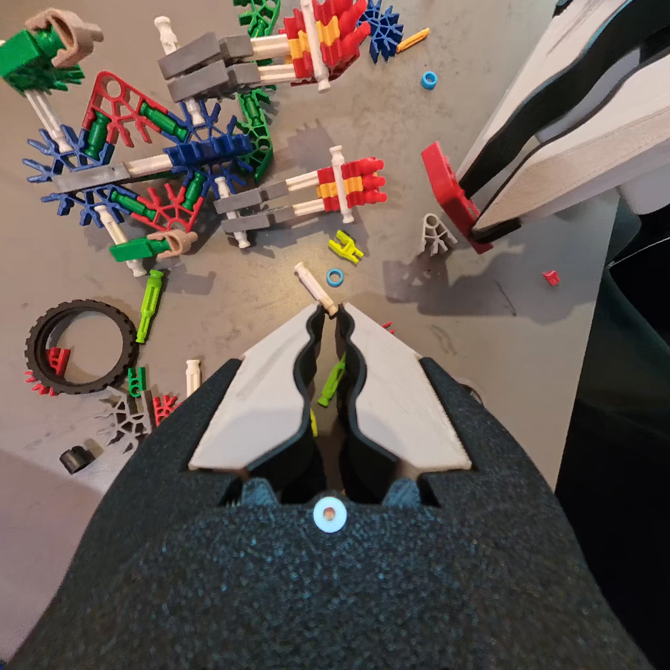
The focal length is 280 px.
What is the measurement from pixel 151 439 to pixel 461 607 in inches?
2.77

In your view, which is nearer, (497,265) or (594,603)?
(594,603)

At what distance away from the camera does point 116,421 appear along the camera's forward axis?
13.2 centimetres

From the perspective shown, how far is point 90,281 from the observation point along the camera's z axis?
0.470ft

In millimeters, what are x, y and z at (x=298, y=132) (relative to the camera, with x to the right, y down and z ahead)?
(-21, -119, 165)

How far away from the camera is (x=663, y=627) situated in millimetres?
138

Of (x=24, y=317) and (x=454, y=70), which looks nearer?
(x=24, y=317)

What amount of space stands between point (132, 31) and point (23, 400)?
0.21 metres

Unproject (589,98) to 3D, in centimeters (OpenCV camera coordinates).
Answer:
(9.5, -8.8, 10.5)

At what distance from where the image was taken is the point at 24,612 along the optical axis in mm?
125

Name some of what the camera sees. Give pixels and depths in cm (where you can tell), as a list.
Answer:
- grey matte tabletop (471, 344): 16.2 cm
- smooth cream plastic rod (314, 287): 15.1 cm
- yellow-green clip (348, 248): 15.6 cm
- small blue ring (334, 277)

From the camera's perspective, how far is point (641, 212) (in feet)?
0.35

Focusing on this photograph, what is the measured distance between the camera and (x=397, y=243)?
164 millimetres

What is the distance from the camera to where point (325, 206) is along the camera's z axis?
14.3 centimetres

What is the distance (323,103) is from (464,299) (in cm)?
14.5

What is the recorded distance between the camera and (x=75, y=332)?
0.14 meters

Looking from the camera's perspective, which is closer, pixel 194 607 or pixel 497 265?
pixel 194 607

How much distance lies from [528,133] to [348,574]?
0.14 metres
